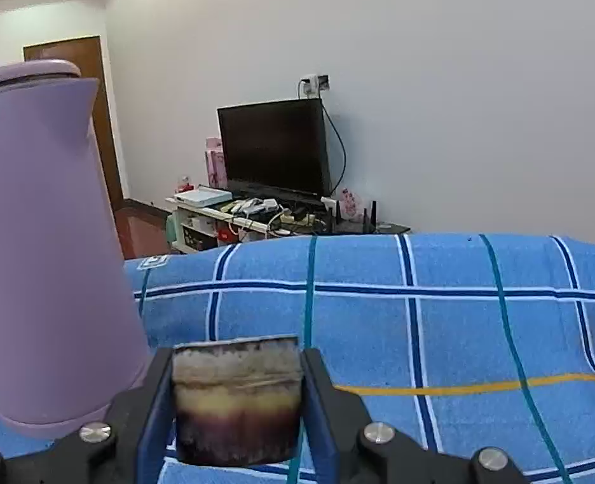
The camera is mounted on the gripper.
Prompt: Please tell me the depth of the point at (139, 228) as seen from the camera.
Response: Approximately 341 centimeters

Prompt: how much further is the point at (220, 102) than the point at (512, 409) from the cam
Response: Approximately 217 centimeters

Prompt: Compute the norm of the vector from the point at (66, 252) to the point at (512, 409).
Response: Approximately 30 centimeters

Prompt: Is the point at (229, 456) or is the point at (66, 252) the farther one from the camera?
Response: The point at (66, 252)

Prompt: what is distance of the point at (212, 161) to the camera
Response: Approximately 242 centimeters

